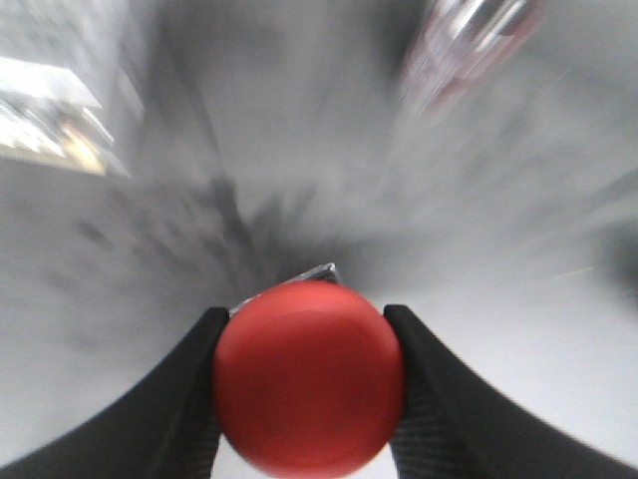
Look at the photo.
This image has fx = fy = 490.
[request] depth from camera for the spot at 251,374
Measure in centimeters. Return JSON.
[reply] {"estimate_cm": 9.1}
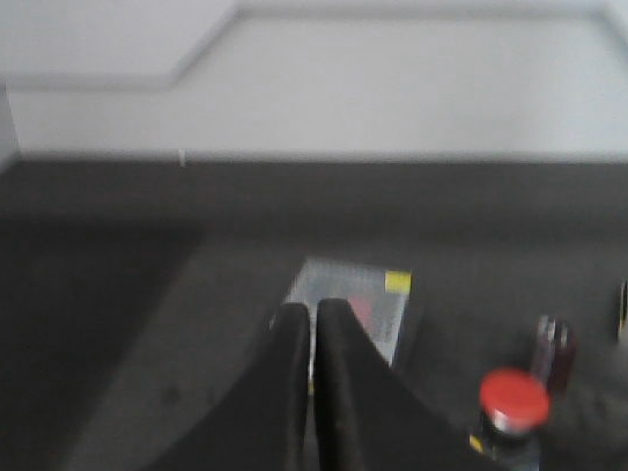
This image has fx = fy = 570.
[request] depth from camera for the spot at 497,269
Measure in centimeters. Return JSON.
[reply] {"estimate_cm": 61.6}
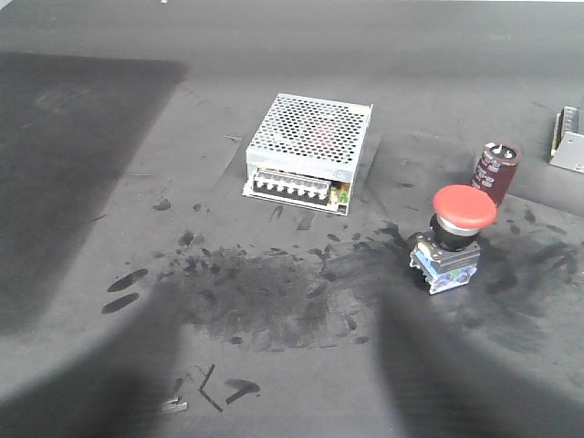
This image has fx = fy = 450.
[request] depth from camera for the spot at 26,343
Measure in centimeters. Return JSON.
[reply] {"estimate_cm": 30.4}
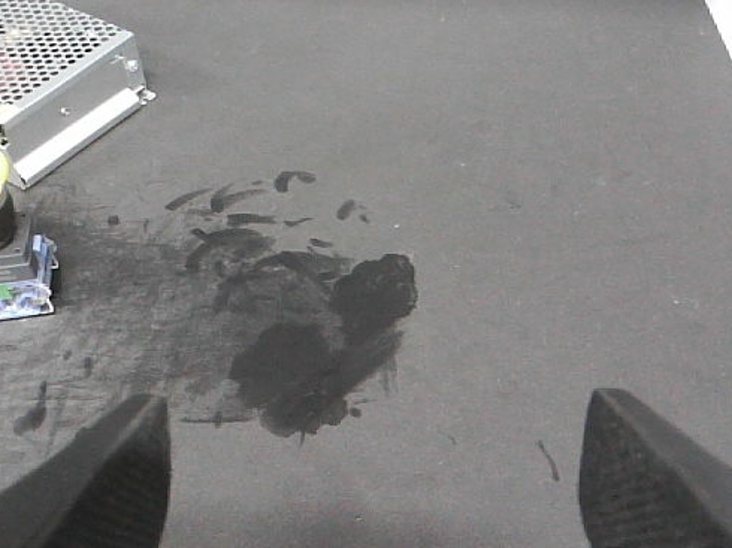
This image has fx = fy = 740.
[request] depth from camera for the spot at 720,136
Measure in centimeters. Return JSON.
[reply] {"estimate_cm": 42.0}
